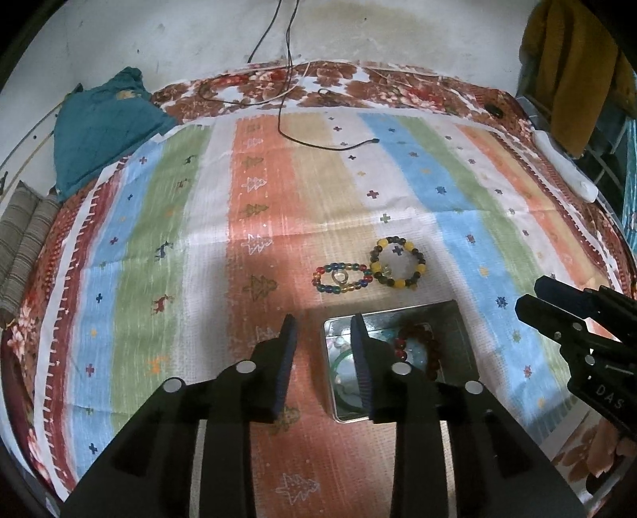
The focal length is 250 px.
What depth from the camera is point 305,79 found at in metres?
0.644

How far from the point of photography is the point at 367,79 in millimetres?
666

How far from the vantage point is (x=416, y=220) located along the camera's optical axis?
13.95 inches

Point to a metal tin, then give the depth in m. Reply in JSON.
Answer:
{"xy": [462, 327], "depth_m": 0.207}

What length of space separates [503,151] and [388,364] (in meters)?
0.849

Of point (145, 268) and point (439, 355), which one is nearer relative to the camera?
point (439, 355)

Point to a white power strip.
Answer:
[565,167]

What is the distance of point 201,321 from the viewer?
25.2 cm

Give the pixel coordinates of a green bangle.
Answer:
[339,359]

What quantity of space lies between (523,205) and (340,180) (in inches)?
17.58

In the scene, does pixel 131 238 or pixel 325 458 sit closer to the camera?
pixel 325 458

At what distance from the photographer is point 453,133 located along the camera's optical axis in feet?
1.868

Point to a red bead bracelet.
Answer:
(431, 349)

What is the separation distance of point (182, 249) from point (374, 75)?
0.839 metres

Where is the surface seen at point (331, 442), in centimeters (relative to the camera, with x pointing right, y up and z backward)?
(0.9, -17.6, -19.3)

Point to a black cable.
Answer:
(326,148)

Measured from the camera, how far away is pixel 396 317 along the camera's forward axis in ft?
0.739

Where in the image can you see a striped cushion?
(22, 243)

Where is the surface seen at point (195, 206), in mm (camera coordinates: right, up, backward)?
(-203, 90, -346)

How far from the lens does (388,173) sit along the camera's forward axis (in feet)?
1.365

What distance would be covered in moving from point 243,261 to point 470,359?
28.2 centimetres

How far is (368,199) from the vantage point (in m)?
0.375
